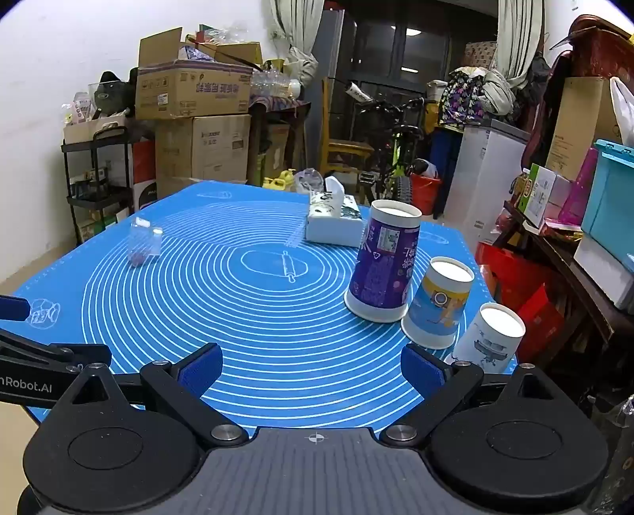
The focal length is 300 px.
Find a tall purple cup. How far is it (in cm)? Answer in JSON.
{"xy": [386, 265], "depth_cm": 30.3}
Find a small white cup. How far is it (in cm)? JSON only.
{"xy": [489, 337], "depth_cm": 22.2}
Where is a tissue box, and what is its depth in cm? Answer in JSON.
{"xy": [334, 223], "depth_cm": 46.7}
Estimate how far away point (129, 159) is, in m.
0.99
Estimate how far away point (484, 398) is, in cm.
7.4
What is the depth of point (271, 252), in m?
0.44
